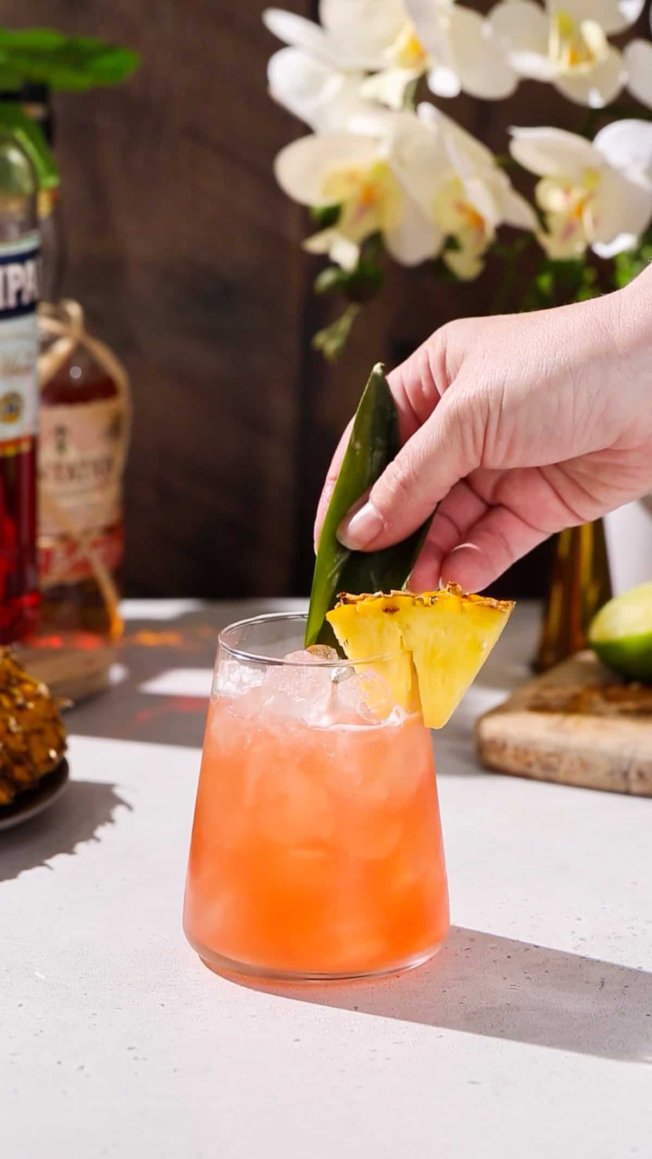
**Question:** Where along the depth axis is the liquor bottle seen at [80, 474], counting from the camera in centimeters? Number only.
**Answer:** 103.9

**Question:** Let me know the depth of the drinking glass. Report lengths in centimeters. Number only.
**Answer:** 66.6

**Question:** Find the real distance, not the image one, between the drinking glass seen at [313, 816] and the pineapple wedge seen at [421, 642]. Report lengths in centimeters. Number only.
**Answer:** 6.3

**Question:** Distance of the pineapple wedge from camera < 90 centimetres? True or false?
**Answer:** True.

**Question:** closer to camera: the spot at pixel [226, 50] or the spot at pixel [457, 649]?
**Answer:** spot at pixel [457, 649]

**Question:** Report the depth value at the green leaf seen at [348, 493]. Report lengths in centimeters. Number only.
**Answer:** 73.8

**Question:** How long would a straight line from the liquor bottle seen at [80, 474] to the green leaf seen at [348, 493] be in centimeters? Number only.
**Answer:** 32.6

